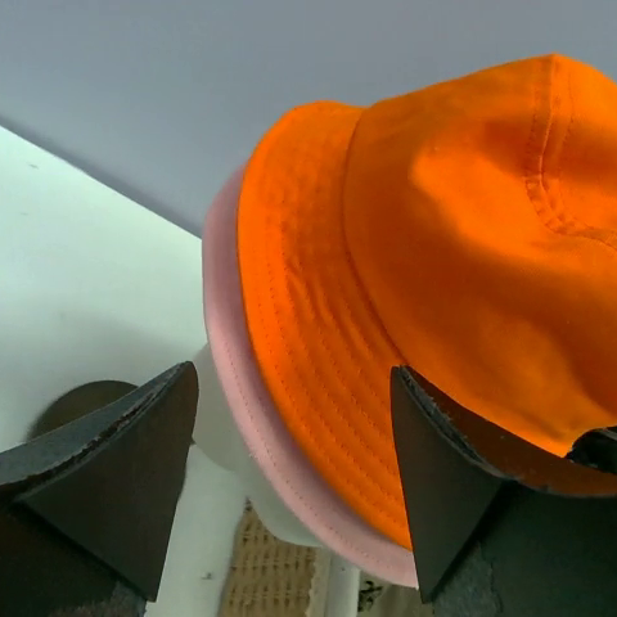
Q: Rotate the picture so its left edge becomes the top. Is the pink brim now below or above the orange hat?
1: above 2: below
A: 1
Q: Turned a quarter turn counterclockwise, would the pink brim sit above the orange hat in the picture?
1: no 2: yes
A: 1
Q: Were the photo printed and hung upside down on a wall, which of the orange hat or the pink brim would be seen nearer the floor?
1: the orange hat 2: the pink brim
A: 1
